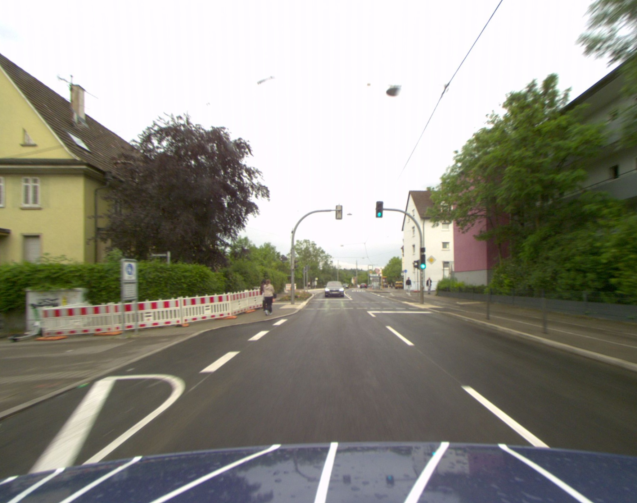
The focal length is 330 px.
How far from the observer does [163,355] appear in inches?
316

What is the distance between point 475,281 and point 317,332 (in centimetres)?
1807

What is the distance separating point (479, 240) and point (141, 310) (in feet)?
68.0

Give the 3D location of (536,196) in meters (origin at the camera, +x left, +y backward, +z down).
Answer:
(-9.88, -14.54, -2.46)

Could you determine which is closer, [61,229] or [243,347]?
[243,347]

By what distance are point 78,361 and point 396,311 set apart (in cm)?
1276

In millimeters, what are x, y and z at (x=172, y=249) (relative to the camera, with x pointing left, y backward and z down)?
(6727, -15721, -49)

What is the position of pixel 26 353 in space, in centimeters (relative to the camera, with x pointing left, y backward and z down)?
(819, -948, 291)

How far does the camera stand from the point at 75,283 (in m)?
13.2

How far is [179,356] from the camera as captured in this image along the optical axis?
7.87 m

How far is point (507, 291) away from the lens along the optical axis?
58.7 feet

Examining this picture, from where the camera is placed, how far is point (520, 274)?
664 inches

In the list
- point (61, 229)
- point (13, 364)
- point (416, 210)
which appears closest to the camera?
point (13, 364)

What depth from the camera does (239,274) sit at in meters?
22.4

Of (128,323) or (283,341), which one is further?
(128,323)

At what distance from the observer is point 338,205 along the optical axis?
20.3 metres

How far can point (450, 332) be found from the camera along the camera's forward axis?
9.60 metres

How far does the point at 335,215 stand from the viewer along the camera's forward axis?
2106cm

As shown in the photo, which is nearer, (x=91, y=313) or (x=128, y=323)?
(x=91, y=313)

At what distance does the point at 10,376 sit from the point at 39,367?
58 centimetres

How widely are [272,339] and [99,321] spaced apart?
833cm

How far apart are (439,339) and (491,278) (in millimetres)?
13524

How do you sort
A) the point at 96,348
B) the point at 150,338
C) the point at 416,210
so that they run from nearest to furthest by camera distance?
the point at 96,348 → the point at 150,338 → the point at 416,210
